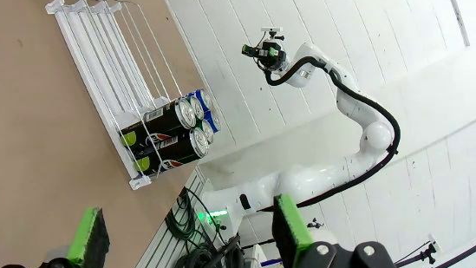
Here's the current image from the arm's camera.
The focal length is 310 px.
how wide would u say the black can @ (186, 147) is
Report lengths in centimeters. 5.0 cm.
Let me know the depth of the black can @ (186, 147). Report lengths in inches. 20.8 in.
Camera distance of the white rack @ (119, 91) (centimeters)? 62.6 cm.
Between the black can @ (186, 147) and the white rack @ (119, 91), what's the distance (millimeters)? 199 mm.
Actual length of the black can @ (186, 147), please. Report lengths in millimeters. 140 mm.
